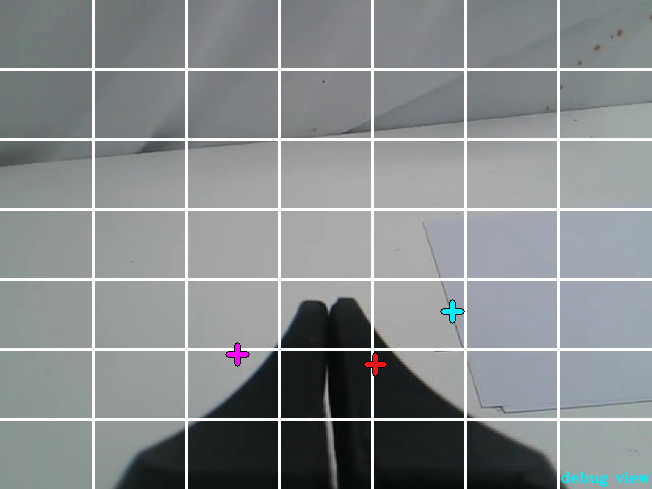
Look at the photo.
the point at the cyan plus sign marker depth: 15.2 in.
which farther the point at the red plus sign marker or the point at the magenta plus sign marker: The point at the magenta plus sign marker.
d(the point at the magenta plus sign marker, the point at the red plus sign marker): 12.1 in.
